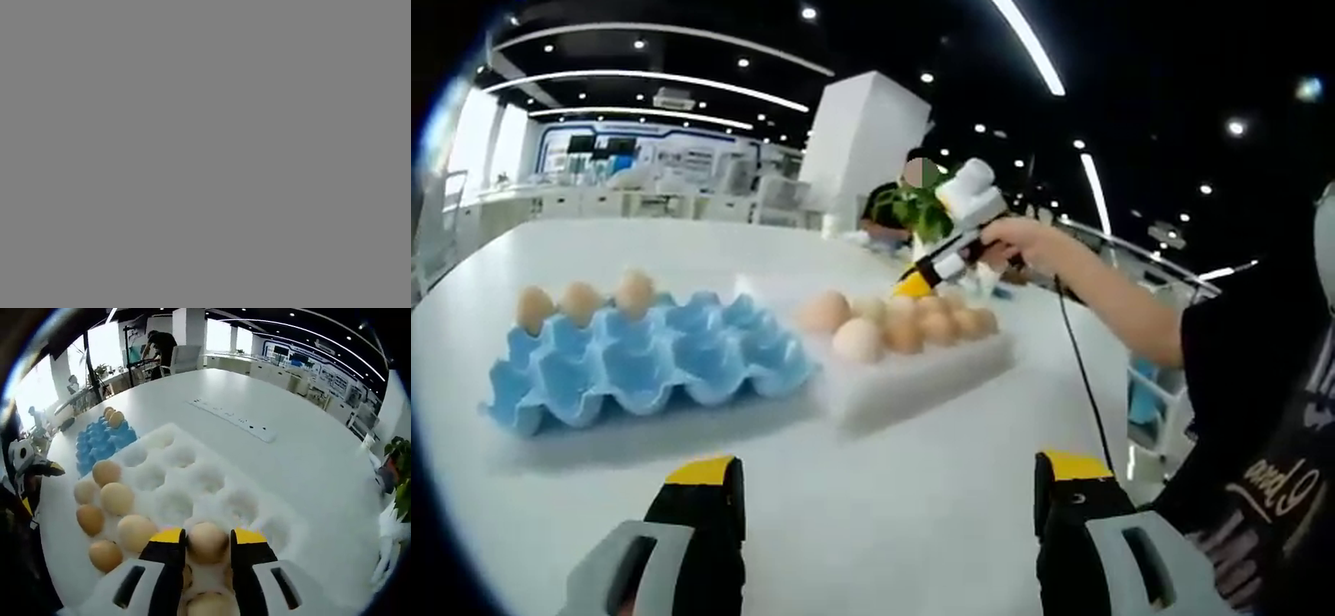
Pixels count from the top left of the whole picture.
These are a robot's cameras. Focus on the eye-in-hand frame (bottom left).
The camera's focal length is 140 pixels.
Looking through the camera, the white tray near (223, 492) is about 155 mm away.
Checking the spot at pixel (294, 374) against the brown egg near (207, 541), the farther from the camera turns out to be the spot at pixel (294, 374).
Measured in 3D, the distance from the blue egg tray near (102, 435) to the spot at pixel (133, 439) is 96 mm.
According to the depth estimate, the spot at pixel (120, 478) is 160 mm from the camera.
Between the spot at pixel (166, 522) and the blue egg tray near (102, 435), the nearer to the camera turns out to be the spot at pixel (166, 522).
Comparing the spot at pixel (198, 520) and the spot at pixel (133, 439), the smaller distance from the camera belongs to the spot at pixel (198, 520).
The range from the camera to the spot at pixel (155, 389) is 496 mm.
